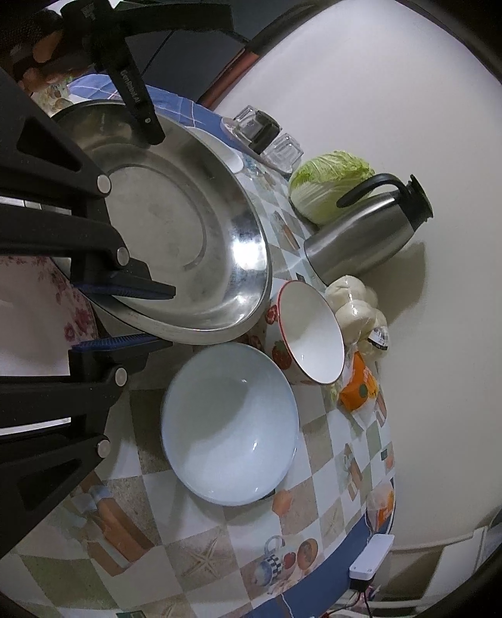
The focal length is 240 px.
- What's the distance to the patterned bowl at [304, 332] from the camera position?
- 11 inches
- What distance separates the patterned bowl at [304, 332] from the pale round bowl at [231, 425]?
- 6 inches
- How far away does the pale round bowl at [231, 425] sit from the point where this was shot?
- 7 inches
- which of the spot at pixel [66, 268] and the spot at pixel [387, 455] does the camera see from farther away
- the spot at pixel [387, 455]
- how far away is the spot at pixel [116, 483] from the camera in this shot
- 5 inches
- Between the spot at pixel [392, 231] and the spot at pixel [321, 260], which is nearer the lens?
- the spot at pixel [392, 231]
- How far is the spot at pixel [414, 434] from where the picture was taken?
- 13 inches
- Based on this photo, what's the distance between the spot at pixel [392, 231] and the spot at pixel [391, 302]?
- 7 inches
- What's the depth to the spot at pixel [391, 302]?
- 17 inches
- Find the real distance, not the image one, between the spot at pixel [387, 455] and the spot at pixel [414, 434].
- 3 inches
